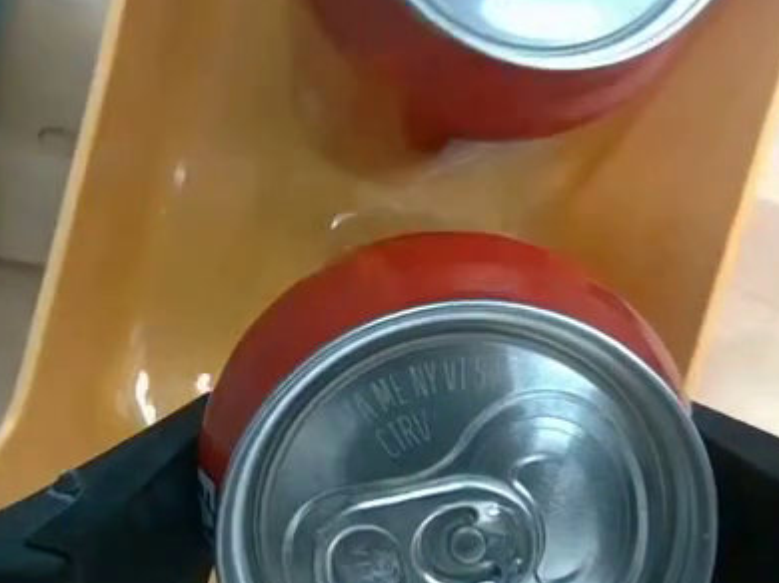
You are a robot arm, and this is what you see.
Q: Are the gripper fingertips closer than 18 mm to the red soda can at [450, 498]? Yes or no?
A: No.
